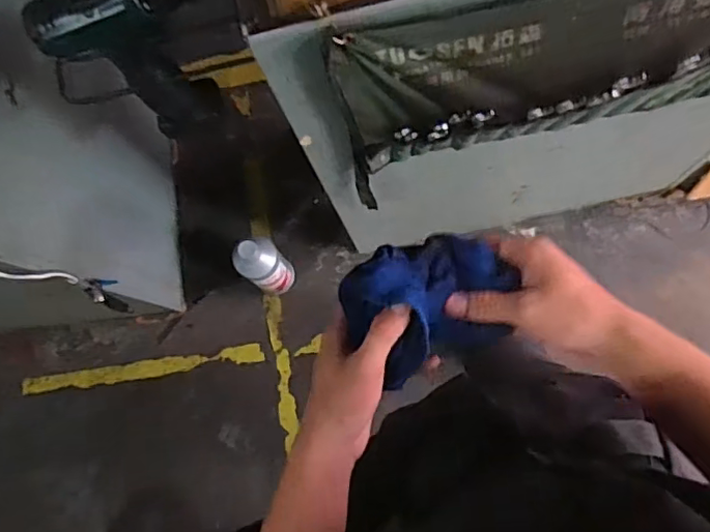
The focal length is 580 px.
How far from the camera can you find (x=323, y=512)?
16.11 inches

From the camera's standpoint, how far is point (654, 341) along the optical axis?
387 millimetres

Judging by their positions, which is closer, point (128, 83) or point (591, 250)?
point (128, 83)

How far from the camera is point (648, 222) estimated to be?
1431 mm

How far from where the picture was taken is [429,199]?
4.572 feet

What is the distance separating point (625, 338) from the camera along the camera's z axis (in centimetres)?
39.3

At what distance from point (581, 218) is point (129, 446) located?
51.33 inches

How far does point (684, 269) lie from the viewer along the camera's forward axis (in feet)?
4.63

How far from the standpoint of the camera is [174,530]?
4.764 feet

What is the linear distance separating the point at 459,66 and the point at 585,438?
37.1 cm

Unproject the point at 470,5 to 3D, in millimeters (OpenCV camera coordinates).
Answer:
(103, -225, 547)

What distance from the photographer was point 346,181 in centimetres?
88.9

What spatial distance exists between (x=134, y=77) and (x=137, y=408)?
1100mm

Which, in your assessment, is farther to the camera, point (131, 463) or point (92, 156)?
point (131, 463)

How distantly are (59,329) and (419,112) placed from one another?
4.211 ft

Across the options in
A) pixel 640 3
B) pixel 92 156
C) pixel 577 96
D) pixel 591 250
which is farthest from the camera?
pixel 591 250

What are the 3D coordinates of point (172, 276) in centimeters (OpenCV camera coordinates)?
(-40.4, 3.2, 133.6)

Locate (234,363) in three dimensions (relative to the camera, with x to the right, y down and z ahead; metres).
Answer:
(-0.311, 0.261, 1.516)

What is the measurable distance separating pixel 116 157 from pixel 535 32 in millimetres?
866

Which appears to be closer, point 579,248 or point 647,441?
point 647,441

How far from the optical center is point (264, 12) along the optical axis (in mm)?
551

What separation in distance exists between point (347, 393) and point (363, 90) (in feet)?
1.14

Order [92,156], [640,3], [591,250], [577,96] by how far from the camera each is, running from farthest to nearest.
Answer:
[591,250]
[92,156]
[577,96]
[640,3]
